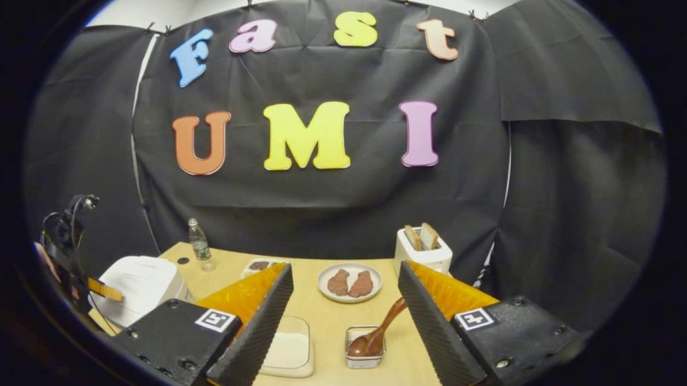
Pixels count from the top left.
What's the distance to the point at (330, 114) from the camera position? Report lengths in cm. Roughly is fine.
82
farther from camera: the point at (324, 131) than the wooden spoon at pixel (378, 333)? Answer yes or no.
Yes.
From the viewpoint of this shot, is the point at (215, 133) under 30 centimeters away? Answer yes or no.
No.
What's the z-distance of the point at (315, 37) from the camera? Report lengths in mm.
739
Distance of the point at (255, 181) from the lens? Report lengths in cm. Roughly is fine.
85
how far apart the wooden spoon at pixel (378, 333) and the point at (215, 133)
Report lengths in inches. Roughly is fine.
38
